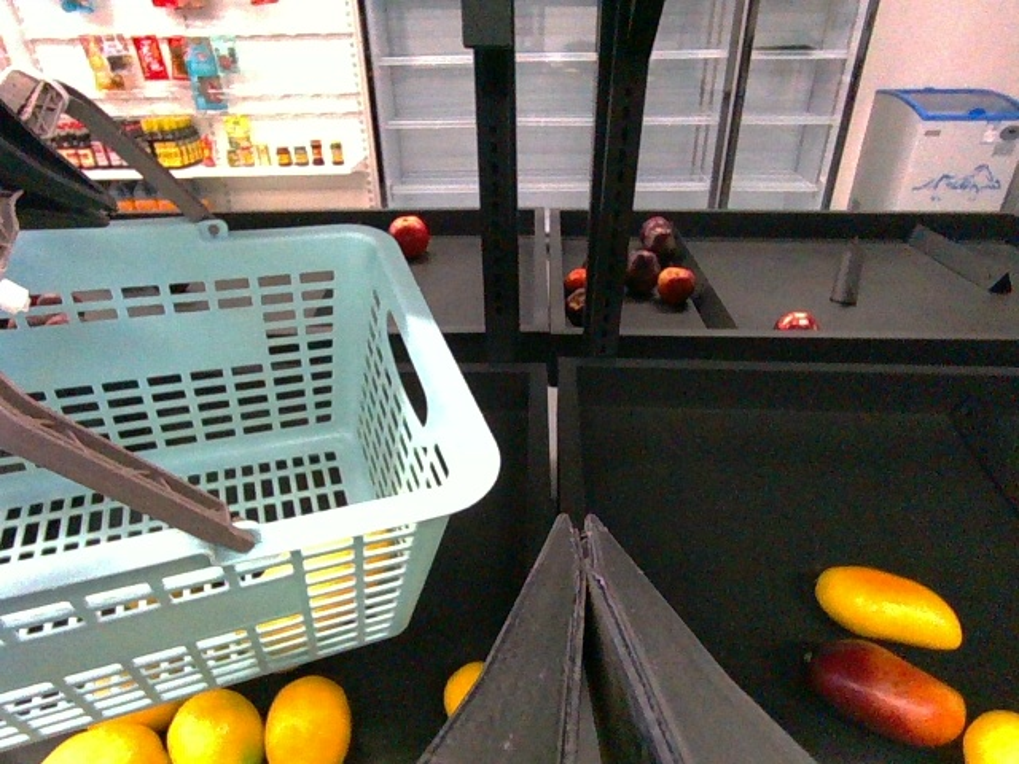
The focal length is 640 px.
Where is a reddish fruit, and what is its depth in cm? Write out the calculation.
Pixel: (862, 677)
Edge pixels: (867, 726), (904, 661)
Span in pixels = √((904 - 867)² + (726 - 661)²) = 75 px
Actual span ≈ 6.1 cm
Distance from the camera = focal length × actual span / span in pixels = 640 × 6.1 / 75 = 52.1 cm
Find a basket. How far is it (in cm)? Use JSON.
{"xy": [225, 354], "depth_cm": 48.4}
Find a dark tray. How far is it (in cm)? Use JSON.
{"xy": [398, 723], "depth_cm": 51.2}
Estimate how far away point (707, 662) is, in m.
0.068
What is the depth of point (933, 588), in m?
0.619
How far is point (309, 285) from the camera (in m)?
0.473
